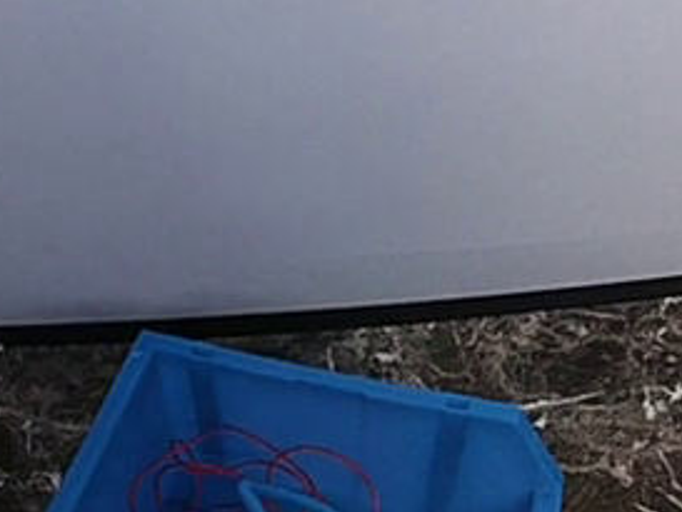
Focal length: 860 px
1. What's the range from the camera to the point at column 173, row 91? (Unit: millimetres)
496 mm.
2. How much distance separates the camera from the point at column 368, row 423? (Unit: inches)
17.5 in.
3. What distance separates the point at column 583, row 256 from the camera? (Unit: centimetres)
63.9 cm.
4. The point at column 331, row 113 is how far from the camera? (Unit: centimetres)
52.2 cm.
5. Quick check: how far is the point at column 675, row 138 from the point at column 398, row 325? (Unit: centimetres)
23.7 cm.
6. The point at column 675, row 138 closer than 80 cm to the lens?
Yes.
